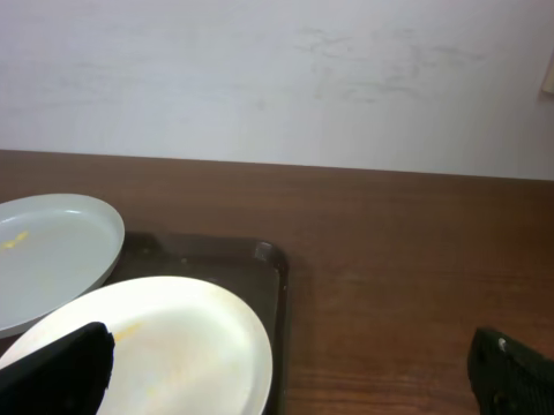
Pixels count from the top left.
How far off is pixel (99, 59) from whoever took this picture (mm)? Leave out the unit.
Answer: 582
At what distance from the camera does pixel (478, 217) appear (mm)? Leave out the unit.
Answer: 493
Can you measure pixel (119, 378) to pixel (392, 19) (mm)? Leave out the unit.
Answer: 541
